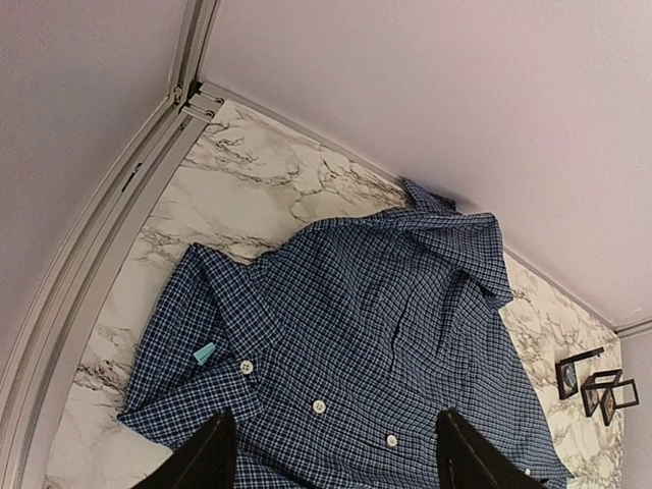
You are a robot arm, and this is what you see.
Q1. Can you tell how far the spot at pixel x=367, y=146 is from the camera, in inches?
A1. Approximately 18.3 inches.

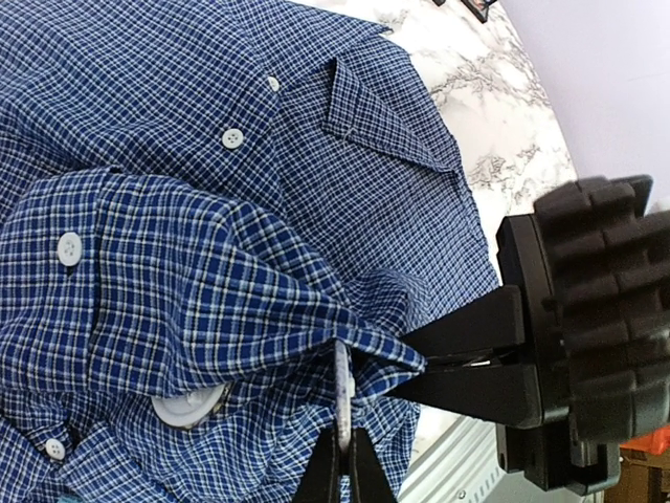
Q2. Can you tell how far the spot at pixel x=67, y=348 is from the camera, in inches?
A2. Approximately 4.2 inches.

